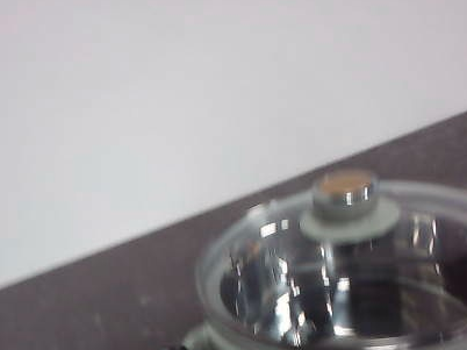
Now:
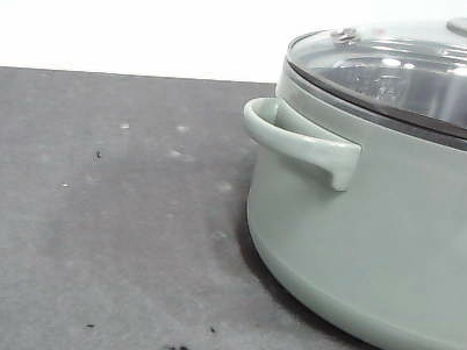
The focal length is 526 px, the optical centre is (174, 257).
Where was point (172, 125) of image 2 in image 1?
[135, 300]
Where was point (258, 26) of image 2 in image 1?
[172, 175]
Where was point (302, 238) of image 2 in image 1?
out of view
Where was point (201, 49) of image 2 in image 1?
[134, 211]
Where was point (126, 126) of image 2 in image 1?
[98, 319]
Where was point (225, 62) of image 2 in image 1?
[157, 211]
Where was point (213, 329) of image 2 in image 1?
out of view
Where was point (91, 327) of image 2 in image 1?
out of view
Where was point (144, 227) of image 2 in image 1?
out of view
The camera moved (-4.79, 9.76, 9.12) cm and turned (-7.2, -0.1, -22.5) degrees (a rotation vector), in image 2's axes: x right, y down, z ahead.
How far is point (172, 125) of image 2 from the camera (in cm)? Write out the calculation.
Same point in image 1: (135, 300)
Lens distortion: small
With the camera's turn undone = (135, 300) rotated by (7.2, 0.1, 22.5) degrees = (135, 217)
Disparity in y = 217 - 125 = 92 px
Pixels from centre = 217 - 257 = -40 px
Depth = (focal length × move down - pixels from centre × move ahead) / disparity = (526 × 9.76 - (-40) × 9.12) / 92 = (5133.76 - (-364.8)) / 92 = 5498.56 / 92 = 59.8 cm
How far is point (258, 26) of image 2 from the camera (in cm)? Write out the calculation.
Same point in image 1: (172, 175)
Lens distortion: small
With the camera's turn undone = (172, 175) rotated by (7.2, 0.1, 22.5) degrees = (218, 113)
Disparity in y = 113 - 26 = 87 px
Pixels from centre = 113 - 257 = -144 px
Depth = (focal length × move down - pixels from centre × move ahead) / disparity = (526 × 9.76 - (-144) × 9.12) / 87 = (5133.76 - (-1313.28)) / 87 = 6447.04 / 87 = 74.1 cm
